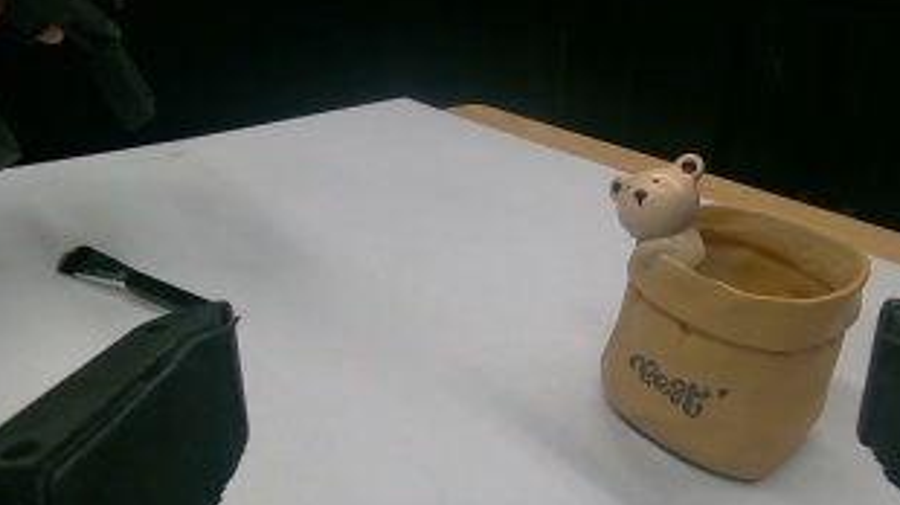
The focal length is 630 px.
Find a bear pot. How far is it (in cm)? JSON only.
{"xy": [727, 335], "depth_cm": 20.1}
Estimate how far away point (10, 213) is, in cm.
43.4
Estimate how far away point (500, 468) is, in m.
0.235
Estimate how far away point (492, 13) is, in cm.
136.2
